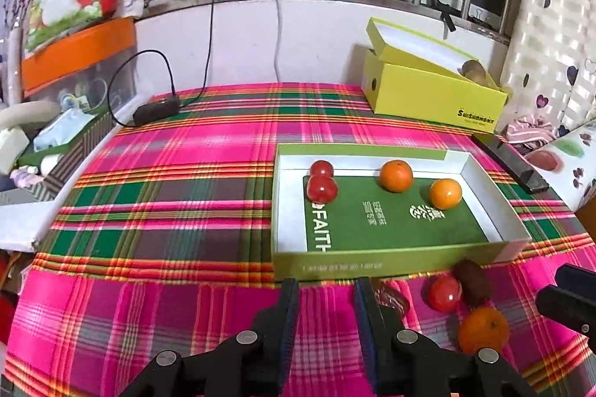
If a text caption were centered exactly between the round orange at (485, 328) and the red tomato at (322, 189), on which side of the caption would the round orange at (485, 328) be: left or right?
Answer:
Right
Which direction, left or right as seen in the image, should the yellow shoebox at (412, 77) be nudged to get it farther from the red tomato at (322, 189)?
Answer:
Right
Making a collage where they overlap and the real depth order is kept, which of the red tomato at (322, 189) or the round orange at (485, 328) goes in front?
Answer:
The round orange
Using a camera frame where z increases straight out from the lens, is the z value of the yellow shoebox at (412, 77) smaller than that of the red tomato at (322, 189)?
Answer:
No
